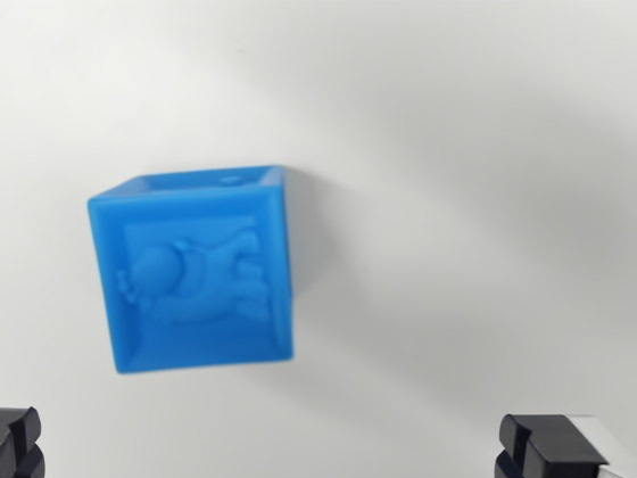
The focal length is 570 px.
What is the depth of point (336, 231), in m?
0.218
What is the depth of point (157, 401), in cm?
23.6
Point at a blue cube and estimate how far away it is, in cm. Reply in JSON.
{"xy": [193, 245], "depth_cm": 17.0}
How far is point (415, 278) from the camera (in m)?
0.222
